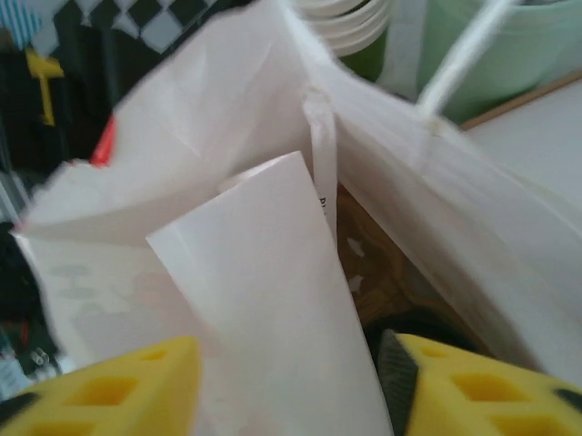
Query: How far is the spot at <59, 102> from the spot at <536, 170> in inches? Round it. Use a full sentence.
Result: Measured point to point, the spot at <59, 102> and the spot at <536, 170> are 12 in apart.
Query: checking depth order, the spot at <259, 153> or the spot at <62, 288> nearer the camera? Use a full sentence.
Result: Of the two, the spot at <259, 153> and the spot at <62, 288>, the one nearest the camera is the spot at <62, 288>.
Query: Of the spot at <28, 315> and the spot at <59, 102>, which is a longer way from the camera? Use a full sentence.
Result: In terms of distance to the camera, between the spot at <28, 315> and the spot at <59, 102> the larger belongs to the spot at <28, 315>.
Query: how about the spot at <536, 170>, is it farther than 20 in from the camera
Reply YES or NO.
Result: NO
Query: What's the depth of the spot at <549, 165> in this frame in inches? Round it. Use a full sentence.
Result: From the viewpoint of this photo, the spot at <549, 165> is 10 in away.
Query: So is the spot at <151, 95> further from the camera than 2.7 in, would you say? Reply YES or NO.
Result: YES
